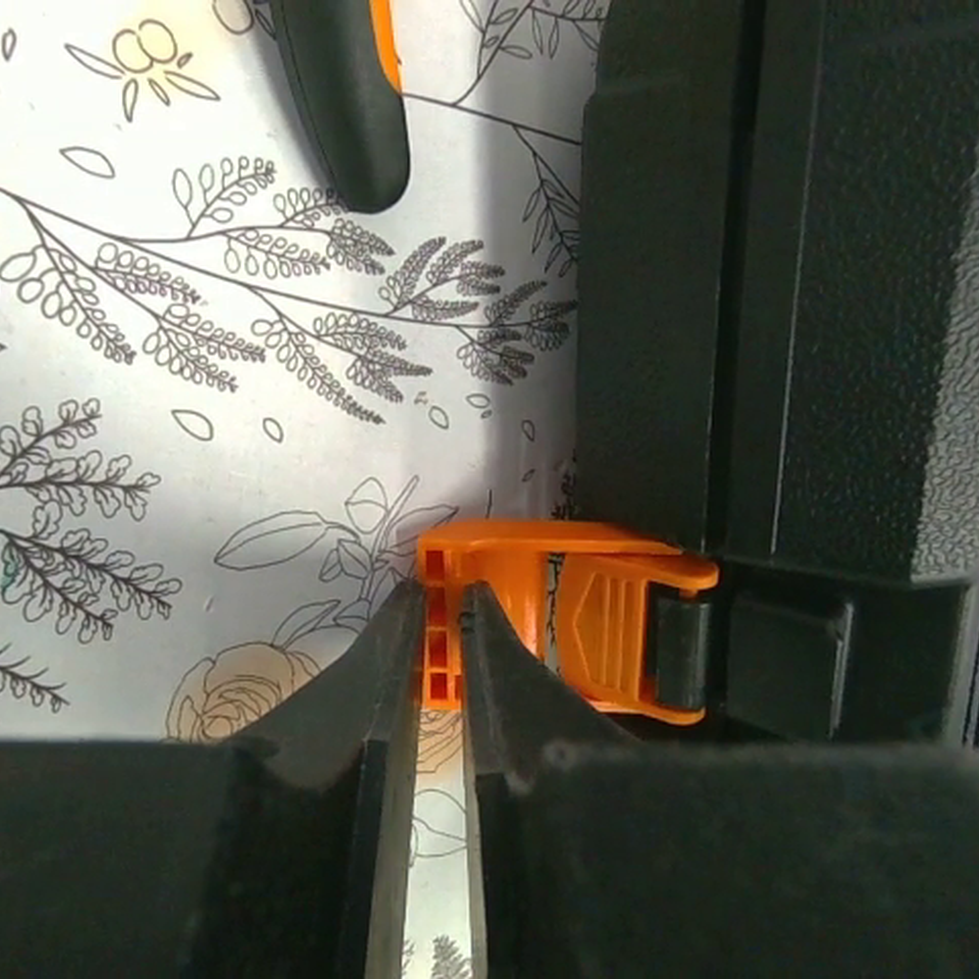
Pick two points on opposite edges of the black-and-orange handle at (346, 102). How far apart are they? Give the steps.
Real span ≈ 1.5 cm
Endpoints: (297, 111), (399, 94)
Apparent span = √((399 − 297)² + (111 − 94)²) = 103 px
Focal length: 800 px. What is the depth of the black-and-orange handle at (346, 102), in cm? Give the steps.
Distance = focal length × real span ÷ apparent span = 800 × 1.5 ÷ 103 = 11.7 cm
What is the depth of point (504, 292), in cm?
15.3
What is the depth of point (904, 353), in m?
0.104
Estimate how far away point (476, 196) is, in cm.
14.3
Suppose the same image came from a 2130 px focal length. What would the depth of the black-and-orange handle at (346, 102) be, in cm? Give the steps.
Distance = focal length × real span ÷ apparent span = 2130 × 1.5 ÷ 103 = 31.0 cm
